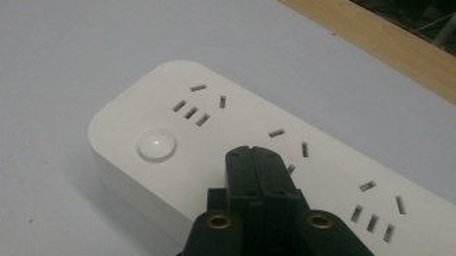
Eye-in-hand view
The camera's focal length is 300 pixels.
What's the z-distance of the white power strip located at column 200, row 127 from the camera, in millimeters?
125 millimeters
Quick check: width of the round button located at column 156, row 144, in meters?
0.014 meters
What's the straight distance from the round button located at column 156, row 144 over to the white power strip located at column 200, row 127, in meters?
0.020 meters
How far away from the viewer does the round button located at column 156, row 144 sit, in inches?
4.6 inches
